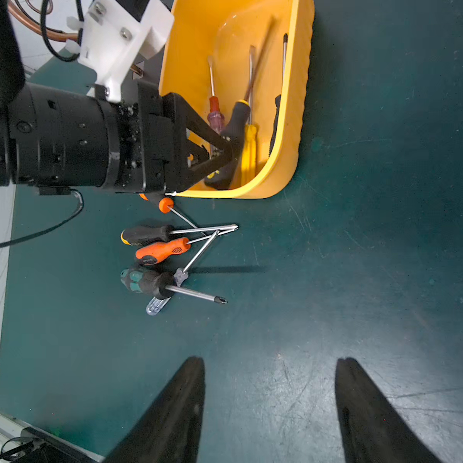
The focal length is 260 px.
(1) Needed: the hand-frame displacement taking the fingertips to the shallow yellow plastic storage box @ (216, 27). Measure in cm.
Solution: Shift 5.8 cm left, 15.4 cm up and 34.8 cm forward.
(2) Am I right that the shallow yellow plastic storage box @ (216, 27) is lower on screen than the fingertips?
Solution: No.
